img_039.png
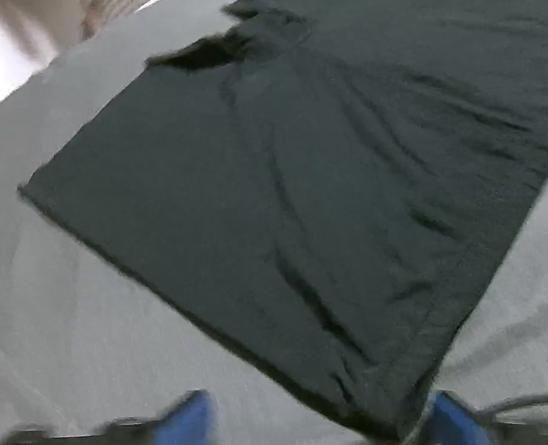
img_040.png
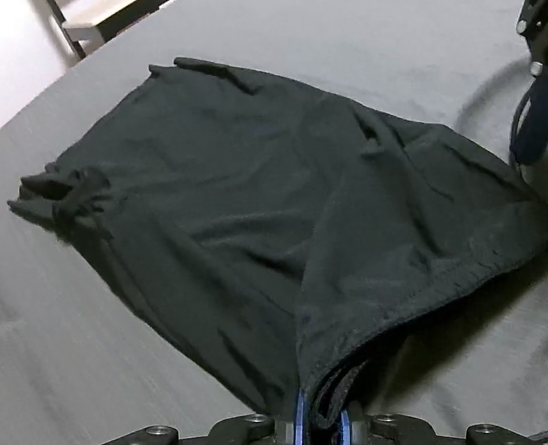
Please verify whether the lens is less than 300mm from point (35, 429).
yes

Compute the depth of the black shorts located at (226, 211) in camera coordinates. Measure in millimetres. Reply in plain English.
Depth: 259mm.

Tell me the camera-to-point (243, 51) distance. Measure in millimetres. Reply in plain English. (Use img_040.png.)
420mm from the camera.

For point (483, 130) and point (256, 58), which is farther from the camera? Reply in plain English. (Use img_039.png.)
Point (256, 58), it's more distant.

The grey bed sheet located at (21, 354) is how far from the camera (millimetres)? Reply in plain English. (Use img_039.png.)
About 202mm.

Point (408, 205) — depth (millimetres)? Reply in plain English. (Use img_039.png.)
Approximately 181mm.

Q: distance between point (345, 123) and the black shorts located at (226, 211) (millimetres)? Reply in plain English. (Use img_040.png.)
Looks like 95mm.

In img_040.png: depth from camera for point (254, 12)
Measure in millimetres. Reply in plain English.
Roughly 493mm from the viewpoint.

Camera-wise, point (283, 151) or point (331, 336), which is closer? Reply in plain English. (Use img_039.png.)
Point (331, 336), I think.

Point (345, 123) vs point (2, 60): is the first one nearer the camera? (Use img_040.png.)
yes

